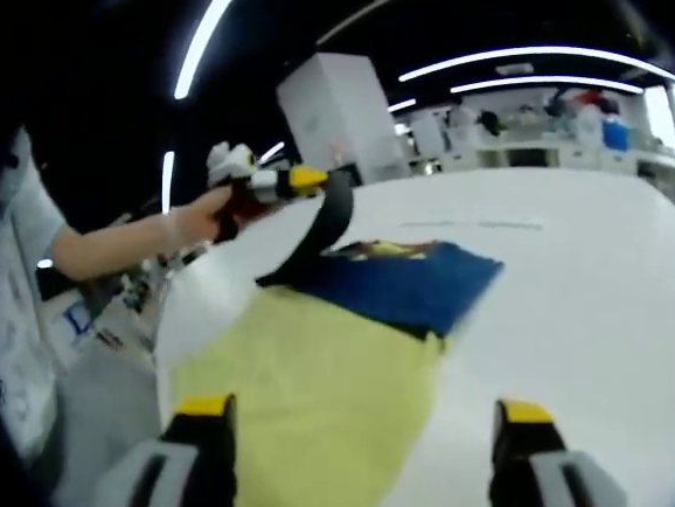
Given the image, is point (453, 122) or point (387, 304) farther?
point (453, 122)

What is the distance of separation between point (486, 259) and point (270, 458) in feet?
1.05

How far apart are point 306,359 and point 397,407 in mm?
116

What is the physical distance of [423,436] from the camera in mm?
119

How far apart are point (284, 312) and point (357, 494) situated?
0.27 meters

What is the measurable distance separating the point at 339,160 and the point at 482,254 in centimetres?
278.7

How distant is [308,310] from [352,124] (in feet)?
9.51

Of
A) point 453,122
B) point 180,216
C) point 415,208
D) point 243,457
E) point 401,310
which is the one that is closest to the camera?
point 243,457

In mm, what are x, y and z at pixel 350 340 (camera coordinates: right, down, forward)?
(13, 88, 238)

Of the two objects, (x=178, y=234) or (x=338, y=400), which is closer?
(x=338, y=400)

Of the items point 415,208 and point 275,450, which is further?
point 415,208

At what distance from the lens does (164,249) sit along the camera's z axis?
0.31 meters

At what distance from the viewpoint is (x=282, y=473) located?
12.2cm

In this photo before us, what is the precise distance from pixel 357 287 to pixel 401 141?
8.569 ft

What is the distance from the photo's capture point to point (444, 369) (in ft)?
0.54

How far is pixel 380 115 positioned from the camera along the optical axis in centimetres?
297.0

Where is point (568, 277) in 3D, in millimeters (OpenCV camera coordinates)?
(253, 16, 180)

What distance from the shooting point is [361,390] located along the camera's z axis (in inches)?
6.88

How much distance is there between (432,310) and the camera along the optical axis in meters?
0.22

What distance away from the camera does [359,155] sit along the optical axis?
109.01 inches

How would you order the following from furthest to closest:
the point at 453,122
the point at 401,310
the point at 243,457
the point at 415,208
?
the point at 453,122
the point at 415,208
the point at 401,310
the point at 243,457

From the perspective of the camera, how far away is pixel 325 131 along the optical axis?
2878 millimetres

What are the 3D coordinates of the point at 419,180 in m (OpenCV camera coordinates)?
(0.345, -0.323, 0.984)
